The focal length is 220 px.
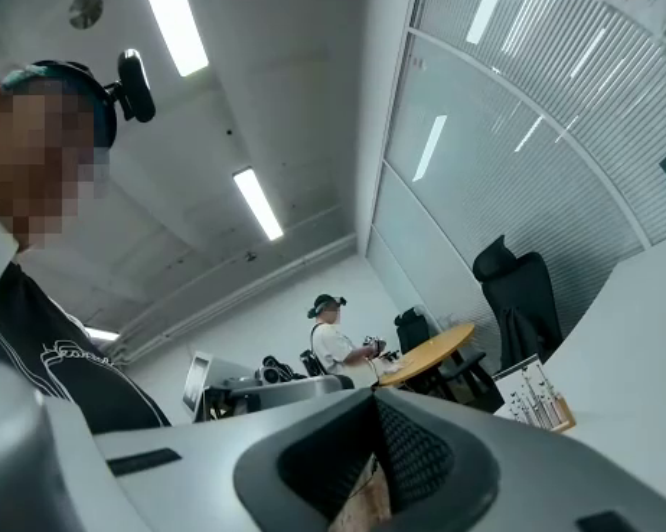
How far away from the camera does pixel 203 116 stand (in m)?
2.045

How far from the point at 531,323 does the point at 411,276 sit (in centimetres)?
183.1

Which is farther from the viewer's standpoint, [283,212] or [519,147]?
[283,212]

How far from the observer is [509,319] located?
0.770m

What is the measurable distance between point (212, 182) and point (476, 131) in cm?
304.9

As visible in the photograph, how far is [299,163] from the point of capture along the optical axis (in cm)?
304.0

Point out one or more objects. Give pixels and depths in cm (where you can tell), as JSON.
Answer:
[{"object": "person", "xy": [330, 340]}, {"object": "holder", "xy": [539, 395], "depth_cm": 22.3}]

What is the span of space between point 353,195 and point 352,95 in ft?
4.433

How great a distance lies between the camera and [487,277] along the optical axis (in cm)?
101.6

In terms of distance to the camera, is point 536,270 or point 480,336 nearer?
point 536,270

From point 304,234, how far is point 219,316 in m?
2.194

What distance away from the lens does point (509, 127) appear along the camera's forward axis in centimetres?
71.9

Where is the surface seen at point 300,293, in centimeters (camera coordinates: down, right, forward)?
(48.1, -58.3, 391.1)

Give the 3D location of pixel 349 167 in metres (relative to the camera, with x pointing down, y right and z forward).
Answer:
(-1.243, 0.179, 2.664)

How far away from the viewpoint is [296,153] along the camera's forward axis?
288.6 centimetres

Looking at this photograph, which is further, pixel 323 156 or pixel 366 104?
pixel 323 156

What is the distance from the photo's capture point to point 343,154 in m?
2.668

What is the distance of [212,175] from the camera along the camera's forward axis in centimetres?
270.9
